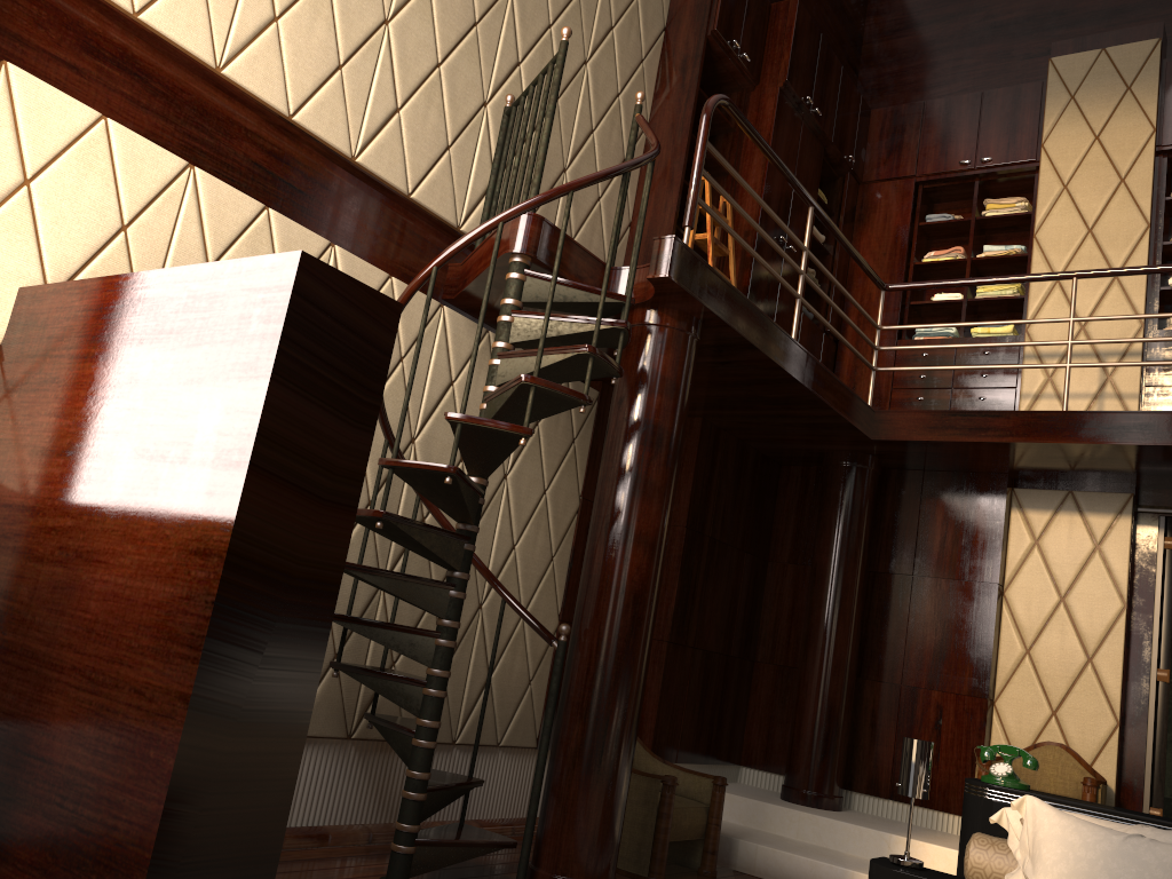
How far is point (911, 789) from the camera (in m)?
3.217
